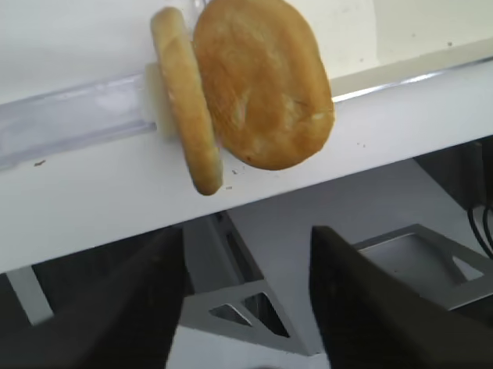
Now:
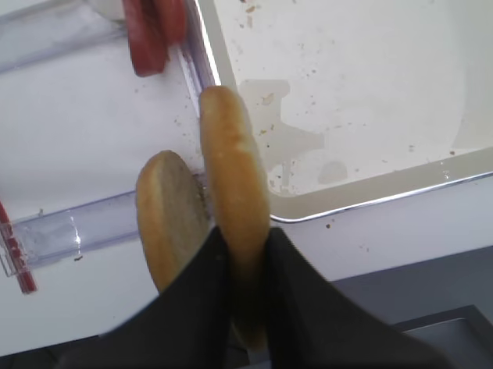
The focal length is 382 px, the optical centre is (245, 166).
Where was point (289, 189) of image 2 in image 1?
hidden
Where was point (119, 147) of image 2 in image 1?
[95, 21]
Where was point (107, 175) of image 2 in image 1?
[79, 57]
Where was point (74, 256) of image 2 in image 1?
[35, 160]
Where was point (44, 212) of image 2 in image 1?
out of view
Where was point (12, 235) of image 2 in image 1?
out of view
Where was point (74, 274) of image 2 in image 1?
[36, 182]
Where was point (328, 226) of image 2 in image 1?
hidden
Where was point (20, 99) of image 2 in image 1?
out of view
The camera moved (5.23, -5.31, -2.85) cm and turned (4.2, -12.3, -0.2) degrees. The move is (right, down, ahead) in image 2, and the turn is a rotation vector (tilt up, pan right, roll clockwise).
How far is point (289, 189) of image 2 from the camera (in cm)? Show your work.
In image 1: hidden, so can't triangulate
Depth ≈ 26.9 cm
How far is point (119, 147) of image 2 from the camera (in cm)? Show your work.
In image 1: (95, 21)
Lens distortion: small
Corrected for the turn = (95, 21) rotated by (-4.2, 12.3, 0.2) degrees = (186, 59)
Disparity in y = 59 - 147 = -88 px
Pixels from centre = 59 - 166 = -107 px
Depth = (focal length * move down - pixels from centre * move ahead) / disparity = (382 * (-5.31) - (-107) * (-2.85)) / (-88) = (-2028.42 - 304.95) / (-88) = -2333.37 / (-88) = 26.5 cm
